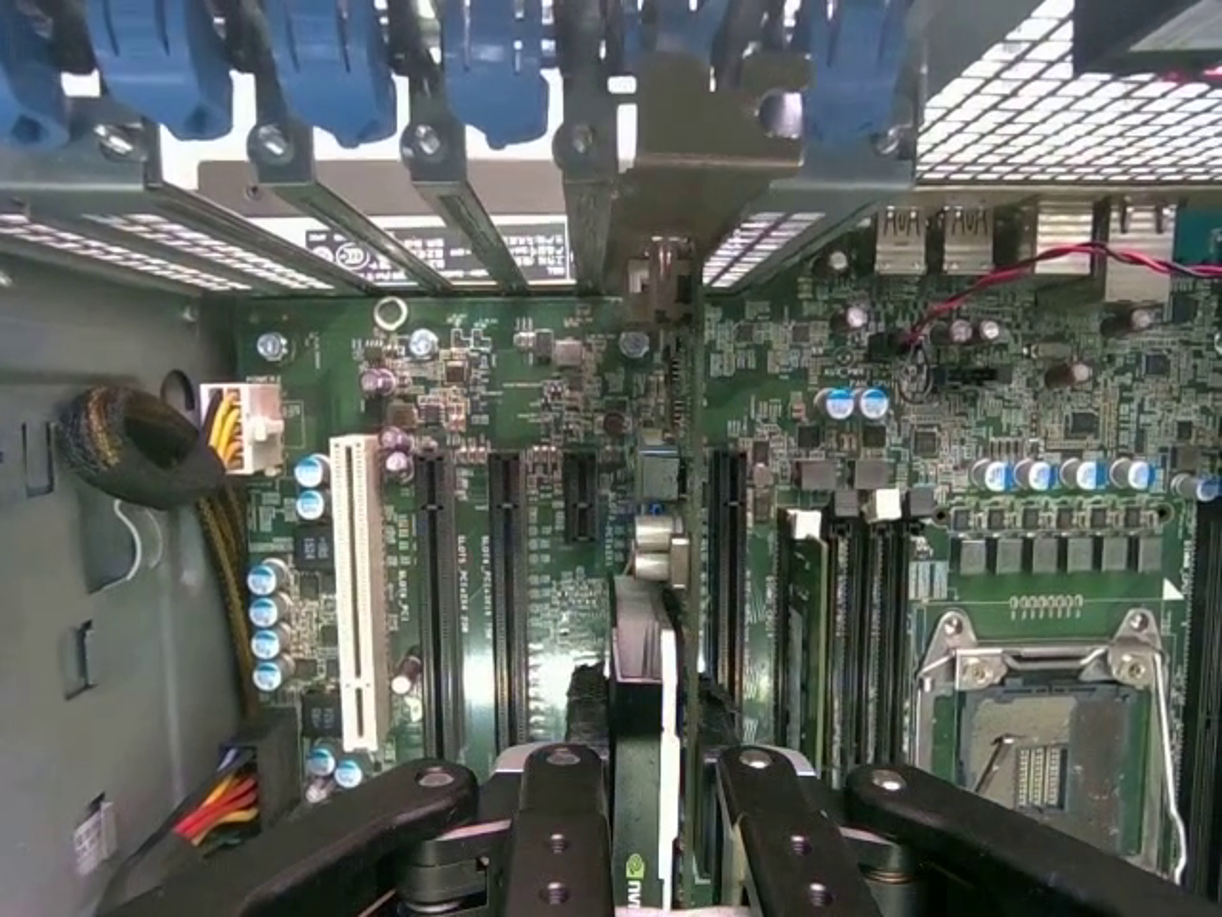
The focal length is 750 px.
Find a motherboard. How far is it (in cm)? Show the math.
Position in the image: (940, 583)
Edges: (251, 543), (1190, 576)
Size in the image = √((1190 - 251)² + (576 - 543)²) = 940 px
Actual size ≈ 27.3 cm
Depth = focal length × actual size / size in the image = 750 × 27.3 / 940 = 21.8 cm
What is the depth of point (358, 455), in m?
0.198
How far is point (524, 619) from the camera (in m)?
0.215
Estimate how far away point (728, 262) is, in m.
0.161
